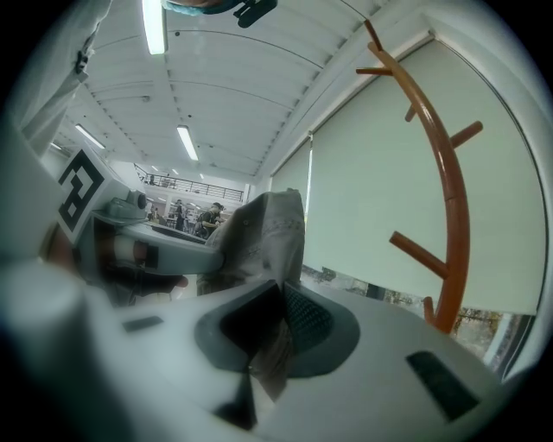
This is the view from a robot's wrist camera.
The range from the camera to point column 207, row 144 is 249.2 centimeters.
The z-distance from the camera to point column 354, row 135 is 92.7 centimeters.
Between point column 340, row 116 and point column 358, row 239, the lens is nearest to point column 358, row 239.
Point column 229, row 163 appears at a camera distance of 333.5 centimeters.
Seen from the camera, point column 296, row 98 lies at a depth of 139.0 centimeters.
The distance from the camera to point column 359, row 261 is 77.0 centimeters.
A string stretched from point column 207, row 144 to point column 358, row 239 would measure 324.8 centimeters.
